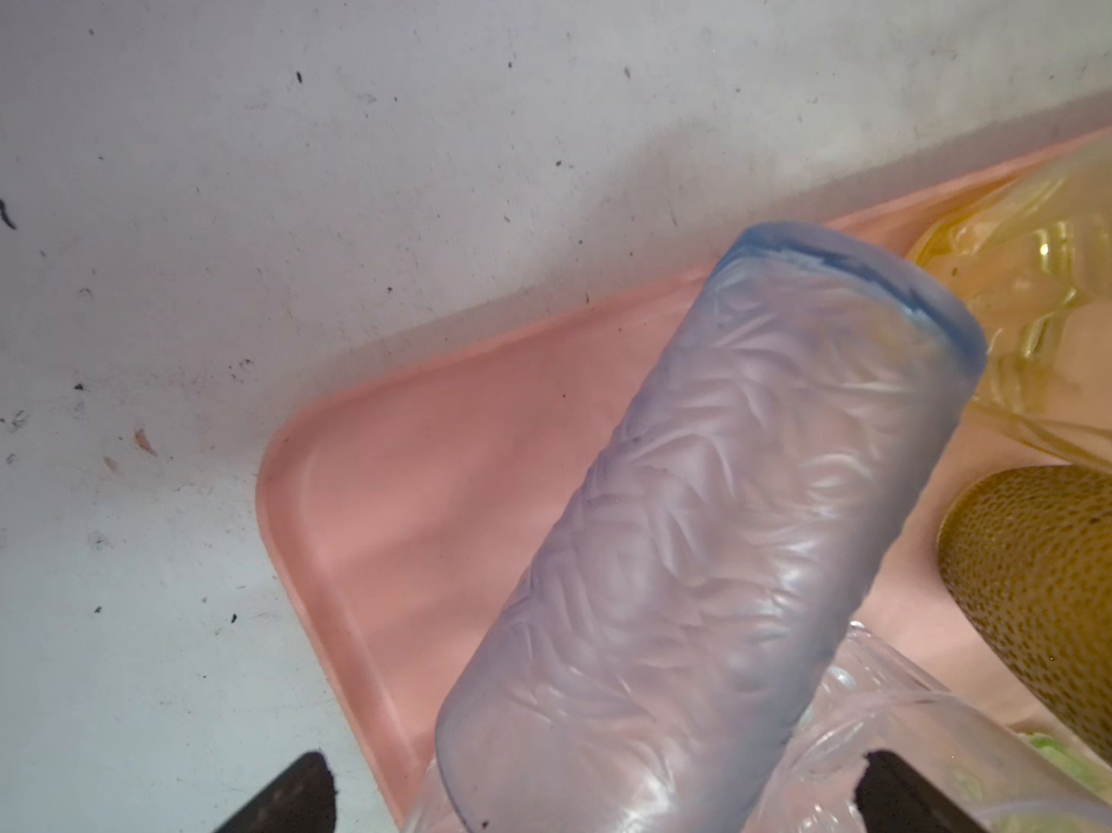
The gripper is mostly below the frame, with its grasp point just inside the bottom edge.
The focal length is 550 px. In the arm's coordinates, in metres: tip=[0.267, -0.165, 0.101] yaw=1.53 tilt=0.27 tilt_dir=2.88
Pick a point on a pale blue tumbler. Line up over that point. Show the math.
Pale blue tumbler: at (707, 573)
Going straight down, the gripper lands at: (586, 730)
Error right in the picture ≈ 0.024 m
Error up in the picture ≈ 0.030 m
Picture right, in the arm's axes = (cos(yaw), sin(yaw)) = (cos(1.53), sin(1.53)) = (0.041, 0.999)
Picture up, in the arm's axes = (-sin(yaw), cos(yaw)) = (-0.999, 0.041)
Move = error right × picture right + error up × picture up = 0.024 × (0.041, 0.999) + 0.030 × (-0.999, 0.041) = (-0.029, 0.025) m
Goal = tip + move = (0.267, -0.165) + (-0.029, 0.025) = (0.238, -0.140) m
Length of the move = √((-0.029)² + 0.025²) = 0.038 m
Lined up before the move (within 0.02 m)? 0.038 ≥ 0.02, so no
